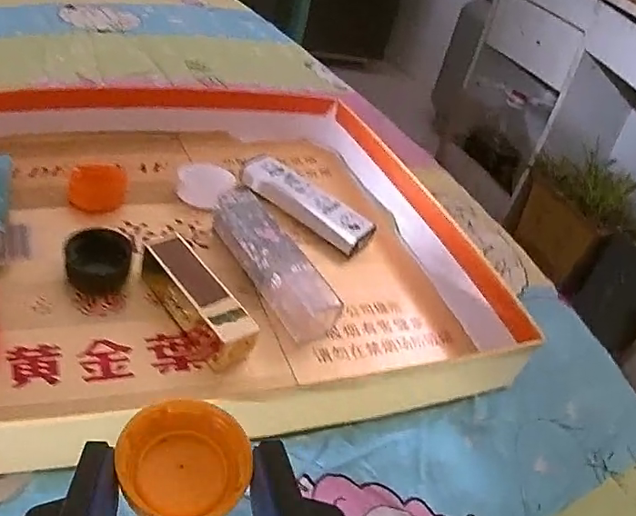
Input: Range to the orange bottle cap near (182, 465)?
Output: Approximately 4.7 inches
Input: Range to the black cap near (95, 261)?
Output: Approximately 8.7 inches
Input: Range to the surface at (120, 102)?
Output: Approximately 12.5 inches
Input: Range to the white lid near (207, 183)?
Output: Approximately 11.2 inches
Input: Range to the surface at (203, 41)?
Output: Approximately 20.8 inches
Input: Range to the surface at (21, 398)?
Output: Approximately 6.8 inches
